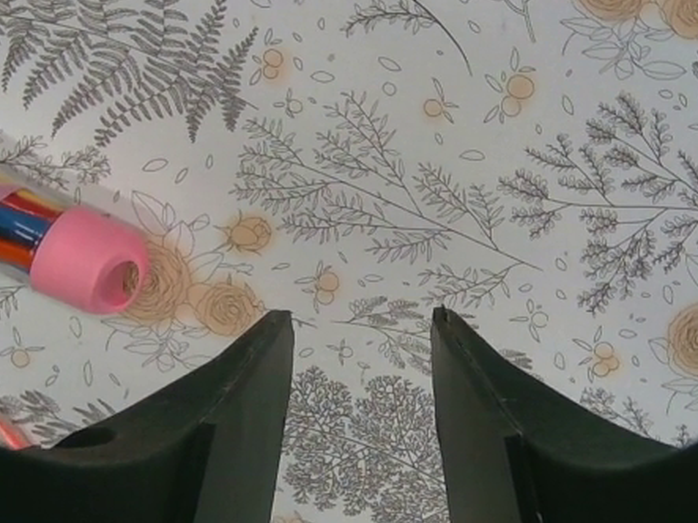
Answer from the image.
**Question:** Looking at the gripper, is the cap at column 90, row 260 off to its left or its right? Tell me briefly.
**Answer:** Left, I think.

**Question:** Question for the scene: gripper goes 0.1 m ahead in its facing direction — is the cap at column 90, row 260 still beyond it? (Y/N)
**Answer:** N

